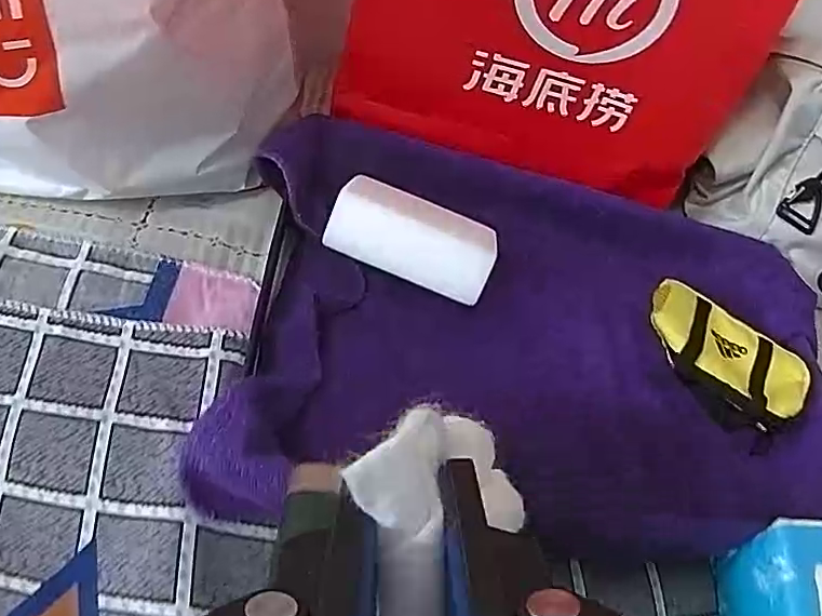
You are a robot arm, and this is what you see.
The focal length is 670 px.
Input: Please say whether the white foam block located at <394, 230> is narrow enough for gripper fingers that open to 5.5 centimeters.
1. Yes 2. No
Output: 1
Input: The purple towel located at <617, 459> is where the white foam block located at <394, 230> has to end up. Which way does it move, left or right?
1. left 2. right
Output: 2
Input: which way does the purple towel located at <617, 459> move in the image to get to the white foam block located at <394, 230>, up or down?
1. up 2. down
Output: 1
